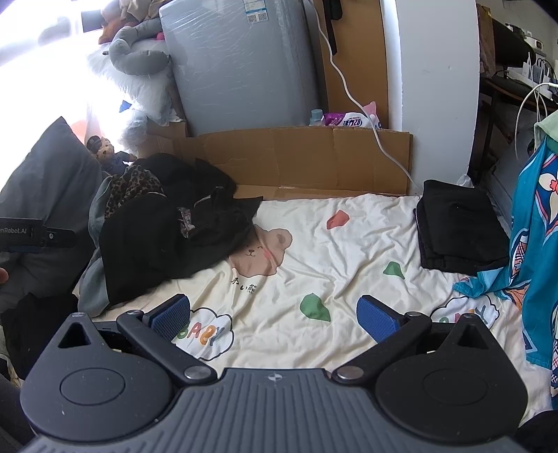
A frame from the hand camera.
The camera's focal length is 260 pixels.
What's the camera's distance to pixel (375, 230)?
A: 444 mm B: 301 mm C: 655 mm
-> C
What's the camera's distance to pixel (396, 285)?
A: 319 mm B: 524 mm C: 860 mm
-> B
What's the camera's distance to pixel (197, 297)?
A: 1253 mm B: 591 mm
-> B
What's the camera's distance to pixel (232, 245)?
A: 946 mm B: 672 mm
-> B
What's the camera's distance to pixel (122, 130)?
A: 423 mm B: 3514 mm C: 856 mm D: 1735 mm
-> C
